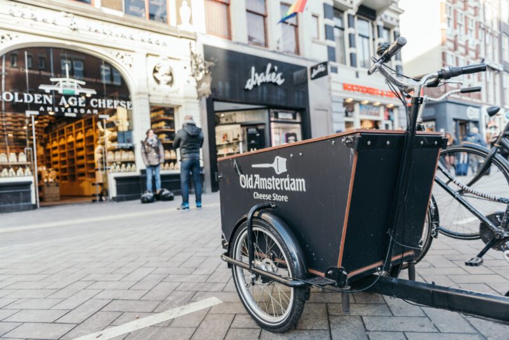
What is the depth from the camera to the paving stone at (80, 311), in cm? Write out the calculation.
Edge pixels: (57, 320), (111, 300)
True size across the line of sight ≈ 41.7 cm
Size in the image = √((111 - 57)² + (320 - 300)²) = 58 px
Focal length ≈ 330 px
Depth = focal length · true size / size in the image = 330 · 41.7 / 58 = 237.3 cm
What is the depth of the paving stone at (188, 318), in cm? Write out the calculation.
Edge pixels: (168, 324), (207, 311)
True size across the line of sight ≈ 27.1 cm
Size in the image = √((207 - 168)² + (324 - 311)²) = 41 px
Depth = focal length · true size / size in the image = 330 · 27.1 / 41 = 218.1 cm
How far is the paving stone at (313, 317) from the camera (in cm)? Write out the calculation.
Edge pixels: (297, 325), (327, 325)
True size across the line of sight ≈ 19.6 cm
Size in the image = 327 - 297 = 30 px
Depth = focal length · true size / size in the image = 330 · 19.6 / 30 = 215.6 cm
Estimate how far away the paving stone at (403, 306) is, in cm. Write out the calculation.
Edge pixels: (382, 296), (425, 315)
True size across the line of sight ≈ 30.8 cm
Size in the image = √((425 - 382)² + (315 - 296)²) = 47 px
Depth = focal length · true size / size in the image = 330 · 30.8 / 47 = 216.3 cm
